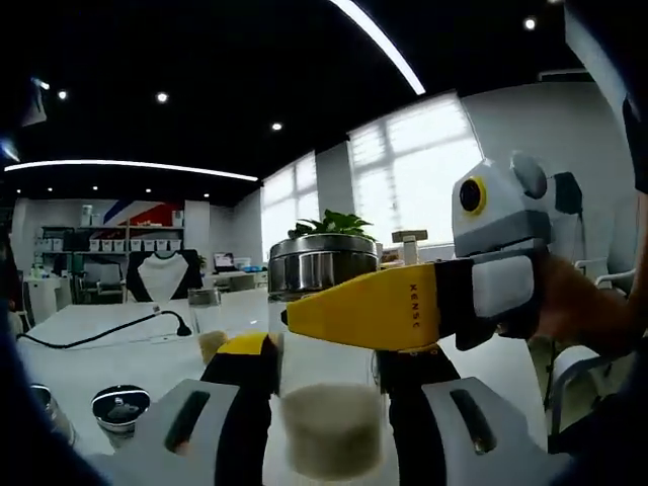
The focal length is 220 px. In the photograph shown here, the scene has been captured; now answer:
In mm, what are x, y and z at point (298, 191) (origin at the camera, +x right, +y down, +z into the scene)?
(-559, -846, 3599)

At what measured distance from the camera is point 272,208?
13.447 ft

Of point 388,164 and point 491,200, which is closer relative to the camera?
point 491,200

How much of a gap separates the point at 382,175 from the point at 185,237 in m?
4.35

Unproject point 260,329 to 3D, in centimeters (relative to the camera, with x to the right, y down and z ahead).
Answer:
(-16.1, 20.6, 44.4)

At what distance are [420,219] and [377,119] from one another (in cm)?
150.2

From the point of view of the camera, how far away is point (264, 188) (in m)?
4.33

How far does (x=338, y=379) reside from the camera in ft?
0.25

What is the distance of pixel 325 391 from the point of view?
7.4cm

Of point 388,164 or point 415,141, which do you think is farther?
point 388,164

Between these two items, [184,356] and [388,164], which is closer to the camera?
[184,356]

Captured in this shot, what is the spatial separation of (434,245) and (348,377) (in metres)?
2.33

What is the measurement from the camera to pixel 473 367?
0.602 feet

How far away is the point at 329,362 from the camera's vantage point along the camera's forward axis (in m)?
0.08

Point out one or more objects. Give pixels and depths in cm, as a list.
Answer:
- seasoning bottle (329, 395): 7.4 cm
- steel cap (322, 263): 8.1 cm

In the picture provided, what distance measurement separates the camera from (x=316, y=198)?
129.87 inches

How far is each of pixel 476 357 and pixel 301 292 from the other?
0.900 feet

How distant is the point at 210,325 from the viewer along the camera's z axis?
0.849 ft
